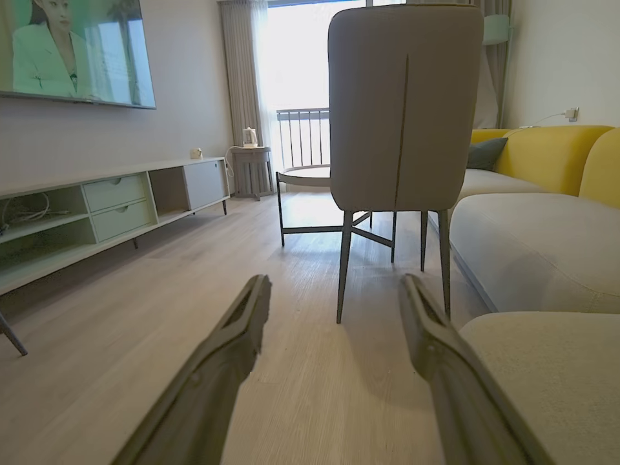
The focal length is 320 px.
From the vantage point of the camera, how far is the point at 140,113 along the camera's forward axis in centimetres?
246.8

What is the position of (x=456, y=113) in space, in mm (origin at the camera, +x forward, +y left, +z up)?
(841, -402, 325)

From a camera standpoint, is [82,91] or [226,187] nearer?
[82,91]

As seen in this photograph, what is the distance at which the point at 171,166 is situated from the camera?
218.4cm

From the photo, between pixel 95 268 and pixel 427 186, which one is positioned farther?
pixel 95 268

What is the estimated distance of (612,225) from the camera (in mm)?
833

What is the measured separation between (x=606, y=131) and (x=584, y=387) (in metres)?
1.741

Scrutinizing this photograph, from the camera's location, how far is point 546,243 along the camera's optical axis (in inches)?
30.69

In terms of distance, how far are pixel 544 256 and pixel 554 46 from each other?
2.584 m

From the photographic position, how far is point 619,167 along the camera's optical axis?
1.233m

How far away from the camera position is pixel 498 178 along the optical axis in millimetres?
1742

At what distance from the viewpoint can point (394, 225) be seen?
5.414 ft

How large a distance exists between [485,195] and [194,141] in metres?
2.702

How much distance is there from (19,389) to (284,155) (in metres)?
3.444

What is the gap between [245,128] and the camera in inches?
142.30

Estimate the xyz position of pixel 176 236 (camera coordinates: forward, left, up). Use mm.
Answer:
(2435, 990, -31)

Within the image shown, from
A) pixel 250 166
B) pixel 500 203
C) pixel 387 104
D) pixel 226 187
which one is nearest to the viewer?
pixel 387 104

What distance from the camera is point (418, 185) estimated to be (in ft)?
3.085

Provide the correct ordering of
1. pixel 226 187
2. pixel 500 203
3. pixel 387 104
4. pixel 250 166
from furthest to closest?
pixel 250 166 > pixel 226 187 > pixel 500 203 > pixel 387 104

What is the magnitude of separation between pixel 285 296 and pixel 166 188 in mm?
1483

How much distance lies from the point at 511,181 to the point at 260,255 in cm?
145.8

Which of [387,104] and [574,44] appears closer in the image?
[387,104]

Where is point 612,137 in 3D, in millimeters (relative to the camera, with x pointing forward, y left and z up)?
(1294, -1352, 425)
